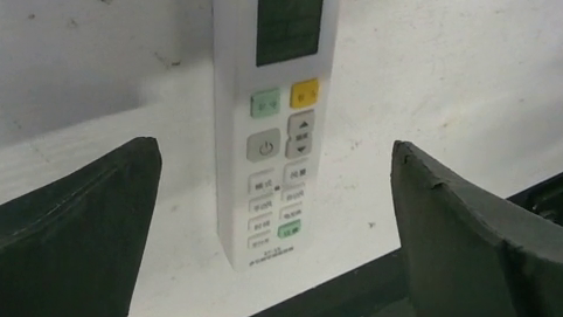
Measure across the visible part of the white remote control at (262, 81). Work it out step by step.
True size ~ 3.6 cm
Endpoints: (215, 81), (327, 81)
Apparent size = 327 - 215 = 112 px
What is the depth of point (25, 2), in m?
0.130
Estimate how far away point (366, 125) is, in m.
0.226
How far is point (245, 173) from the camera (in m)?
0.176
